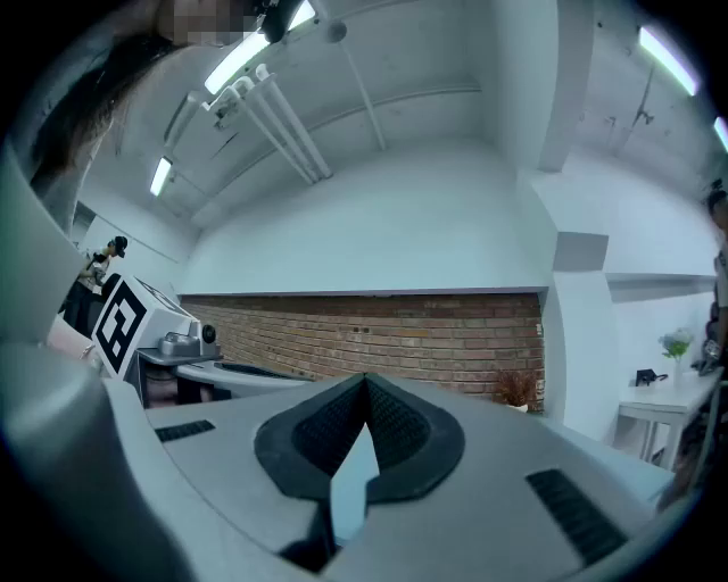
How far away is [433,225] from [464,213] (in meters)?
0.23

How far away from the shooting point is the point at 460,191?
1067mm

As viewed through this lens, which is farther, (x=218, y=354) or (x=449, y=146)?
(x=449, y=146)

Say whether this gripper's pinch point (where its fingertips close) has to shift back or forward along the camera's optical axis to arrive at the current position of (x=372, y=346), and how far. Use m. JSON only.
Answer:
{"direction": "forward", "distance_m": 0.932}

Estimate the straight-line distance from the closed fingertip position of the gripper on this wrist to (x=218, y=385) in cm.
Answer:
8.7

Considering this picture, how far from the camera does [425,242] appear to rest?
1017mm

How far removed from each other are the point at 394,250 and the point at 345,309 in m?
0.52

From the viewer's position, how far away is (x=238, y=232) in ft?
6.95

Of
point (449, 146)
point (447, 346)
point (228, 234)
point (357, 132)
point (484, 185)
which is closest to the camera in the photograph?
point (447, 346)

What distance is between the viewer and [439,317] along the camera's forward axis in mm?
961

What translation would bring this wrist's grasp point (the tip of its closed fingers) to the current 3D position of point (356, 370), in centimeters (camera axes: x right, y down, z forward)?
(-5.6, 44.5, 90.7)

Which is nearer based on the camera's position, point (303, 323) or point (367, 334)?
point (367, 334)

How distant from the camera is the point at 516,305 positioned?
81.3 cm

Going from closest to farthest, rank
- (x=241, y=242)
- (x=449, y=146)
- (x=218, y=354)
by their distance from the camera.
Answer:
(x=218, y=354), (x=449, y=146), (x=241, y=242)

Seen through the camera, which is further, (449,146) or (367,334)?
(449,146)

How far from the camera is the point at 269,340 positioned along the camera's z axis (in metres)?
1.35

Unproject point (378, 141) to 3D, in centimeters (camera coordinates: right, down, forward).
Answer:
(12.8, -165.8, 155.9)

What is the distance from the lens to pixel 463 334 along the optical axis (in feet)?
2.88

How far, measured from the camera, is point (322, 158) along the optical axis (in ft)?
5.23

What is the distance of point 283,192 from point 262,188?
0.68 m

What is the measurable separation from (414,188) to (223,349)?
2505mm

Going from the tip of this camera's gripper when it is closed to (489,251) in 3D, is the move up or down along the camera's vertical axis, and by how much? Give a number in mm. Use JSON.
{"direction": "up", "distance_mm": 275}

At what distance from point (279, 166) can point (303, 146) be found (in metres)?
0.67

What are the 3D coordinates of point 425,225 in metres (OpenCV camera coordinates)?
(0.391, -0.427, 1.062)

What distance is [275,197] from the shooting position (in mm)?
2054

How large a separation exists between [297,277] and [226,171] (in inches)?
98.40

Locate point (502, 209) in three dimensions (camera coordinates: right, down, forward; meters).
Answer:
(0.900, -0.536, 0.906)
